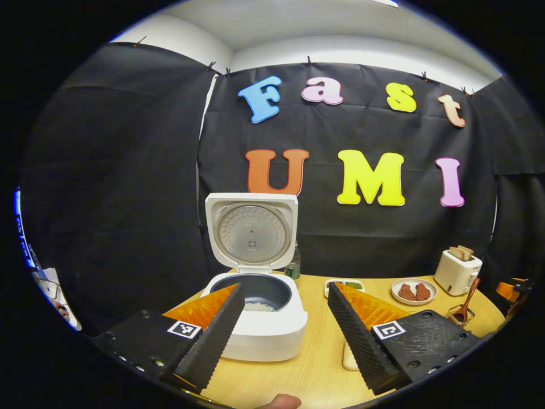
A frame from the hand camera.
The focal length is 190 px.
* **the rice cooker at (258, 317) / the surface at (184, 161) distance:** 0.86 m
* **camera range to the rice cooker at (258, 317):** 0.25 m
* **the surface at (399, 88) observed depth:** 0.63 m
* **the surface at (167, 264) distance to camera:** 0.75 m
* **nearer of the surface at (268, 335) and the surface at (426, 122):** The surface at (268, 335)
* **camera-to-surface at (301, 215) distance:** 0.85 m
* **the surface at (378, 284) distance from viewpoint:** 0.58 m
* **distance camera to the surface at (184, 161):** 0.83 m
